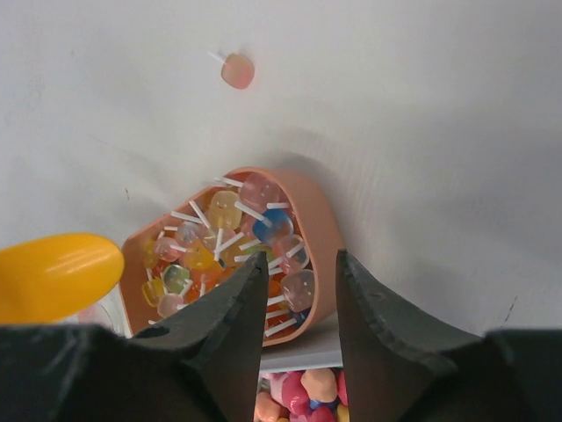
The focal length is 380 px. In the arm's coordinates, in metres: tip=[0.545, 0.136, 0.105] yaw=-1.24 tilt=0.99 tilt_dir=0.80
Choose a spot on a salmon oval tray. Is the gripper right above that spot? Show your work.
Salmon oval tray: at (328, 241)
Where the gripper would land: (384, 240)
Offset right in the image ≈ -0.023 m
Offset up in the image ≈ 0.001 m
Image right, in the arm's axes = (cos(yaw), sin(yaw)) = (cos(-1.24), sin(-1.24)) = (0.325, -0.946)
Image up, in the arm's axes = (-sin(yaw), cos(yaw)) = (0.946, 0.325)
Move = offset right · image right + offset up · image up = -0.023 · (0.325, -0.946) + 0.001 · (0.946, 0.325) = (-0.007, 0.022) m
Target = tip + move = (0.545, 0.136) + (-0.007, 0.022) = (0.538, 0.158) m
Distance to move = √((-0.007)² + 0.022²) = 0.023 m
Lined up (within 0.02 m)? 0.023 ≥ 0.02, so no
